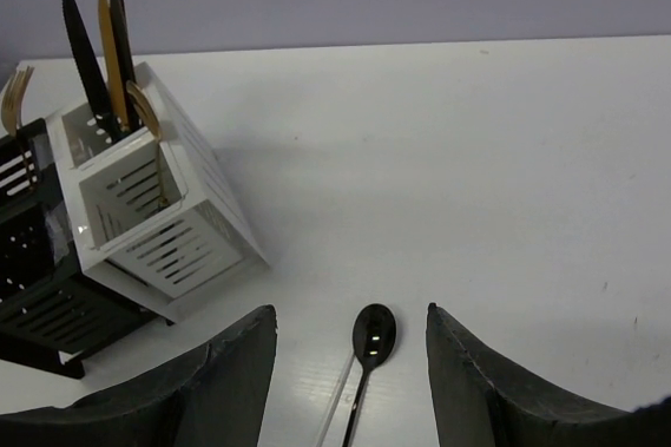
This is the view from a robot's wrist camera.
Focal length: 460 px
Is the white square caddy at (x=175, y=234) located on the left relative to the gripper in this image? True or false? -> true
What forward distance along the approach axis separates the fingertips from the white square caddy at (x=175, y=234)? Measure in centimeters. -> about 16.4 cm
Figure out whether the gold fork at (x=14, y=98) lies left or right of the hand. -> left
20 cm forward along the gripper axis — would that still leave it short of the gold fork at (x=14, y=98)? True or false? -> true
